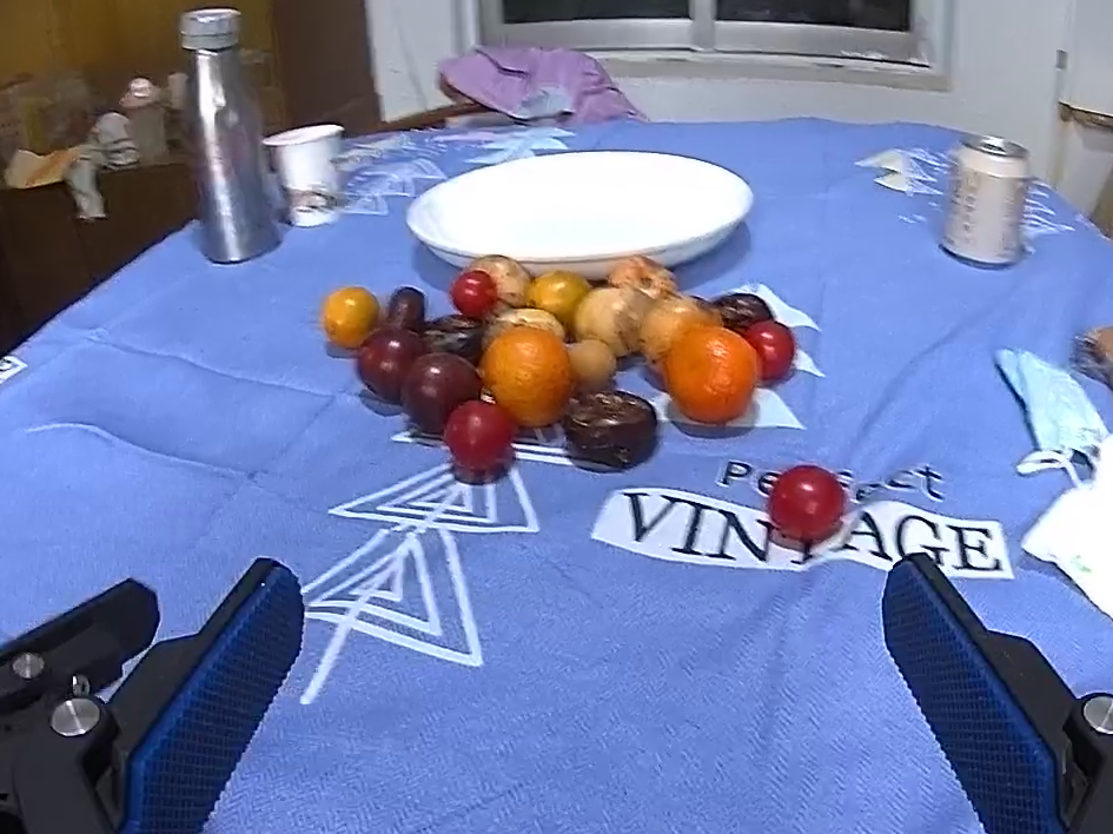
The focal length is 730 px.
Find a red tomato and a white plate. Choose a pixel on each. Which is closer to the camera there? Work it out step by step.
Red tomato: pixel (476, 436), depth ≈ 31.3 cm
White plate: pixel (581, 212), depth ≈ 59.8 cm
Comparison: 31.3 < 59.8
Answer: red tomato
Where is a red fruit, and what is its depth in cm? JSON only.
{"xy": [803, 500], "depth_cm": 26.7}
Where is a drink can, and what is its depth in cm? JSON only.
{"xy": [987, 170], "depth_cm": 46.1}
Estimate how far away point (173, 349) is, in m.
0.436
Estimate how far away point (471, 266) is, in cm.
43.4
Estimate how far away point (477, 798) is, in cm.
18.0
